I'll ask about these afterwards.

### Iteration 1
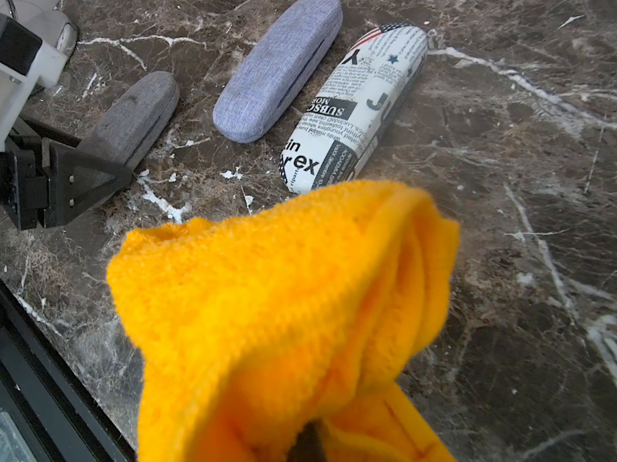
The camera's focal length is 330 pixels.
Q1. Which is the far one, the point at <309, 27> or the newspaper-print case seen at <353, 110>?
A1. point at <309, 27>

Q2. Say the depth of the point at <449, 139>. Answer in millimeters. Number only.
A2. 269


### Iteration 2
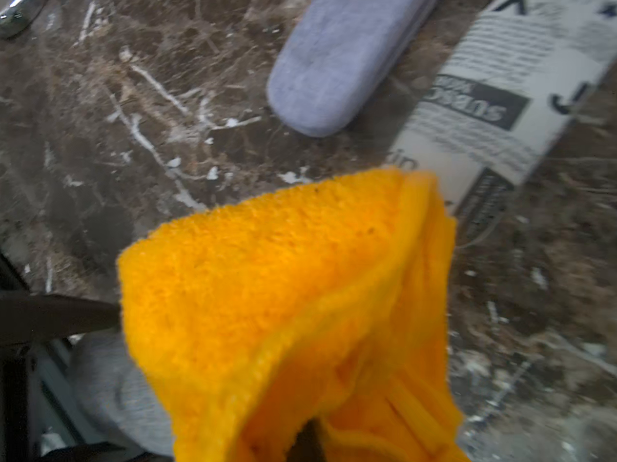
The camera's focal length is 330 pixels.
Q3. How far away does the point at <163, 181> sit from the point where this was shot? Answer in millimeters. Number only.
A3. 256


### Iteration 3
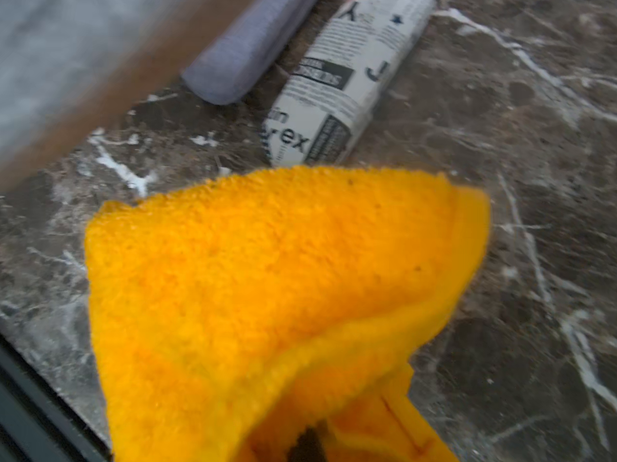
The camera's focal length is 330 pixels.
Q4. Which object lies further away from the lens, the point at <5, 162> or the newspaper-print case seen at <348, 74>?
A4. newspaper-print case seen at <348, 74>

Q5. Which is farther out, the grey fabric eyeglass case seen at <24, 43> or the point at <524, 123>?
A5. point at <524, 123>

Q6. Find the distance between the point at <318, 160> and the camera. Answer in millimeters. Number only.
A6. 218


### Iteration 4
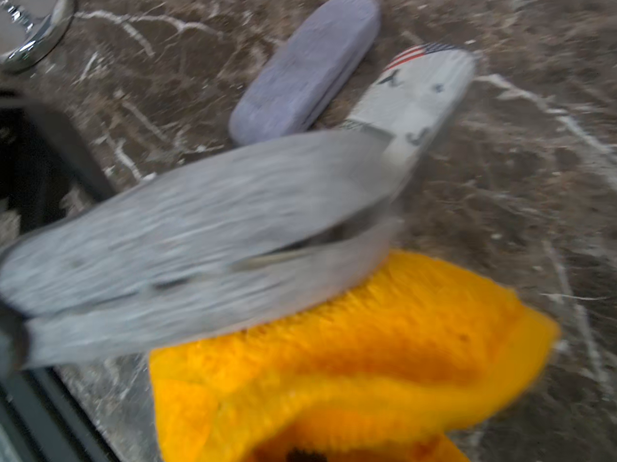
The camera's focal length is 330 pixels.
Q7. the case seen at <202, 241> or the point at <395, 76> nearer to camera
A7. case seen at <202, 241>

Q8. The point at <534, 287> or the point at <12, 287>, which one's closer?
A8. point at <12, 287>

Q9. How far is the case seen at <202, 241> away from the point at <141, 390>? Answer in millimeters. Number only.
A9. 251


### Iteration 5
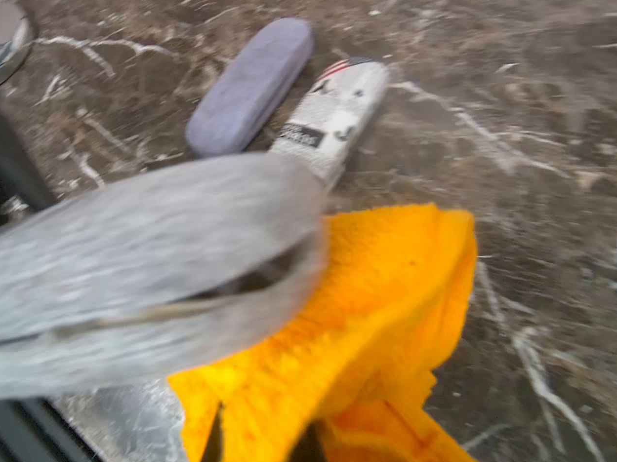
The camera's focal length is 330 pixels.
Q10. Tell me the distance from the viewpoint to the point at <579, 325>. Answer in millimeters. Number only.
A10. 252

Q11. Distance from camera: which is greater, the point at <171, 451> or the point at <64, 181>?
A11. point at <64, 181>

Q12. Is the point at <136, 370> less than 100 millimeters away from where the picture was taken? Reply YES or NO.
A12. YES

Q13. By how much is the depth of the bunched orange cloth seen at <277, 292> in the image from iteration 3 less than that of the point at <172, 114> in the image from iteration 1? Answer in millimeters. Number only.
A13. 276


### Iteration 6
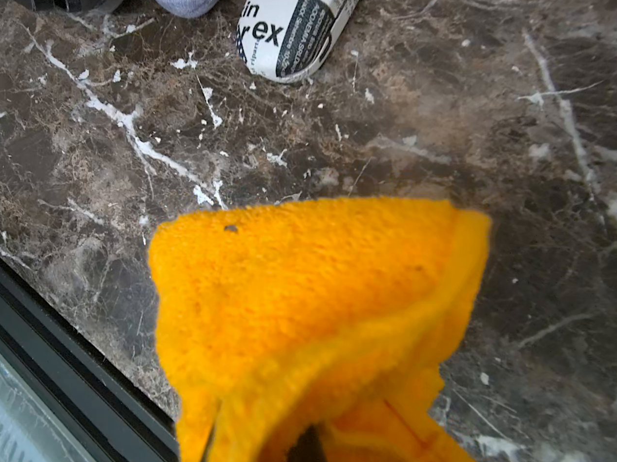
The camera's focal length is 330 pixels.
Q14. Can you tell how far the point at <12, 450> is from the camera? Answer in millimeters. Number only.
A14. 252

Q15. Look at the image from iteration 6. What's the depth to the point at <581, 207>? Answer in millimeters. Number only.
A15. 182

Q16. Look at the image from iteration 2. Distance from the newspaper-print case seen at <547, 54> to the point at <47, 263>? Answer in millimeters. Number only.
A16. 396

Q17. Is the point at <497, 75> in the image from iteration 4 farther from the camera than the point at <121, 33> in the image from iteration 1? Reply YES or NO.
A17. NO

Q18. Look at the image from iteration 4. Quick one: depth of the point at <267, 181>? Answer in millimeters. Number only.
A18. 64

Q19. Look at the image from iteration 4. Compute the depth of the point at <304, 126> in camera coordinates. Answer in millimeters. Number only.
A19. 274

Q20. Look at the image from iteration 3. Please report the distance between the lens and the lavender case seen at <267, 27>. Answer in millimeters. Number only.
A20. 234

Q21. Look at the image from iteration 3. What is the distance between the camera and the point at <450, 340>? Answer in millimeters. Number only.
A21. 225

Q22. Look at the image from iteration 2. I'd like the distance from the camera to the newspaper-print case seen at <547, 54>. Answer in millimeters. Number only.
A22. 159

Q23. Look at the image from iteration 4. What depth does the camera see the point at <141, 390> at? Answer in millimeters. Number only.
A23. 254

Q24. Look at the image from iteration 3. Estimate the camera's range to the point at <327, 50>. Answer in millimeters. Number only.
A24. 230

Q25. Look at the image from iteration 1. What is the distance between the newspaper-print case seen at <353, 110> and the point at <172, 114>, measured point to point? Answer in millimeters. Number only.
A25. 212

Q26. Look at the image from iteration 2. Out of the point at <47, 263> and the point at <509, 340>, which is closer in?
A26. point at <509, 340>

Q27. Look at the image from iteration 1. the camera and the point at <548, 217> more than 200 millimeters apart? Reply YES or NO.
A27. YES

